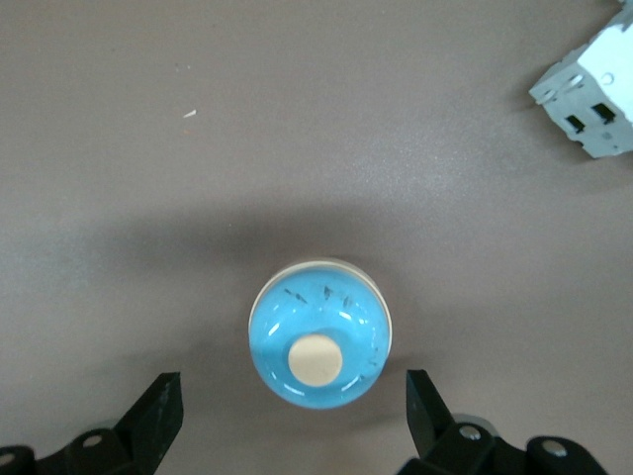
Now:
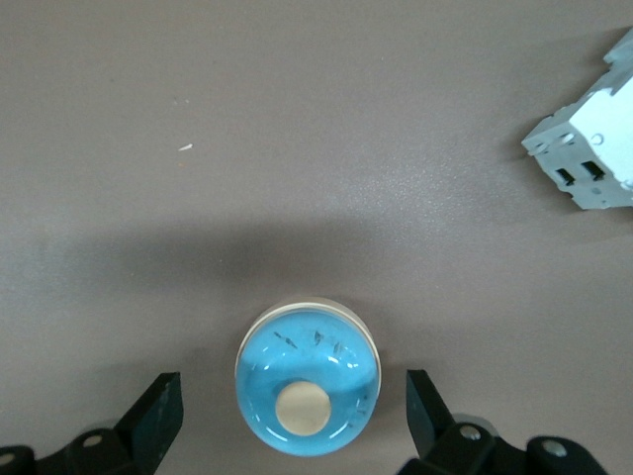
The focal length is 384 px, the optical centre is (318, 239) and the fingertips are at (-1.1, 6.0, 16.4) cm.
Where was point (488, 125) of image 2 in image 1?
[494, 75]
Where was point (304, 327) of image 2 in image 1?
[313, 282]
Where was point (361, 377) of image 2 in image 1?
[372, 331]
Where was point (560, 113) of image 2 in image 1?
[568, 56]
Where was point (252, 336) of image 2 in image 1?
[262, 298]
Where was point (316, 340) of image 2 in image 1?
[326, 295]
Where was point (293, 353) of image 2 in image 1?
[304, 309]
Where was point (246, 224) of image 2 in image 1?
[253, 188]
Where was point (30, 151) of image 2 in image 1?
[37, 126]
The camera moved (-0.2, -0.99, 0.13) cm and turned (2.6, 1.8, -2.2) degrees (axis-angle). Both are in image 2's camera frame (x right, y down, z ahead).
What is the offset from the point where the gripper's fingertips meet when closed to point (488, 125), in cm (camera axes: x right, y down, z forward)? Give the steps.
Same point in image 1: (494, 75)
Lens distortion: small
Without the rotation = (494, 75) rotated by (-2.6, -1.8, 2.2) degrees = (482, 104)
Parallax in y = 104 - 125 = -21 px
Pixels from centre = 104 - 239 = -135 px
Depth = (focal length × move down - pixels from centre × move ahead) / parallax = (384 × (-0.99) - (-135) × 0.13) / (-21) = (-380.16 - (-17.55)) / (-21) = -362.61 / (-21) = 17.3 cm
Right of the camera = (x - centre x) × depth / focal length = (488 - 318) × 17.3 / 384 = 7.7 cm
Down from the camera = (y - centre y) × depth / focal length = (125 - 239) × 17.3 / 384 = -5.1 cm
From the fingertips = (right, down, depth) - fingertips = (7.7, -5.1, 17.3) - (-1.1, 6.0, 16.4) = (8.8, -11.1, 0.9) cm
Is that point where the fingertips would close? no
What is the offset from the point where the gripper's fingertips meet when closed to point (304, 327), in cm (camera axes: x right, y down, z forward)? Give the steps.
Same point in image 1: (313, 282)
Lens distortion: small
Without the rotation = (313, 282) rotated by (-2.6, -1.8, 2.2) degrees = (299, 299)
Parallax in y = 299 - 327 = -28 px
Pixels from centre = 299 - 239 = 60 px
Depth = (focal length × move down - pixels from centre × move ahead) / parallax = (384 × (-0.99) - 60 × 0.13) / (-28) = (-380.16 - 7.8) / (-28) = -387.96 / (-28) = 13.9 cm
Right of the camera = (x - centre x) × depth / focal length = (304 - 318) × 13.9 / 384 = -0.5 cm
Down from the camera = (y - centre y) × depth / focal length = (327 - 239) × 13.9 / 384 = 3.2 cm
From the fingertips = (right, down, depth) - fingertips = (-0.5, 3.2, 13.9) - (-1.1, 6.0, 16.4) = (0.6, -2.8, -2.5) cm
Is that point where the fingertips would close? no
